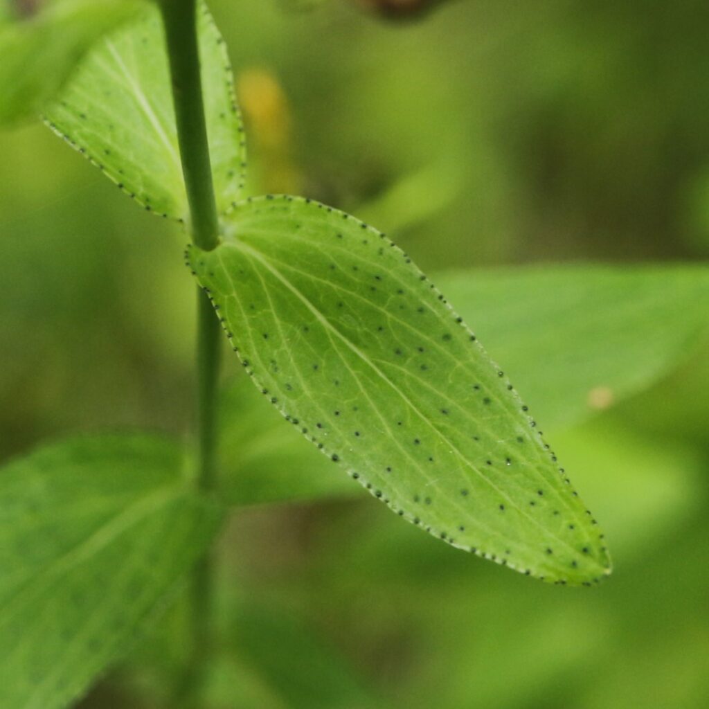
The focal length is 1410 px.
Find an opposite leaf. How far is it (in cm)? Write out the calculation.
Pixel: (394, 386)
Opposite edges: (232, 213), (587, 582)
Size in pixels = sqrt((587 - 232)^2 + (582 - 213)^2) = 512 px
Actual size ≈ 2.8 cm
Distance = focal length * actual size / size in pixels = 1410 * 2.8 / 512 = 7.7 cm
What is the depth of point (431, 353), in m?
0.08
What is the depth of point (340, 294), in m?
0.08
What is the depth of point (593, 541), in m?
0.07
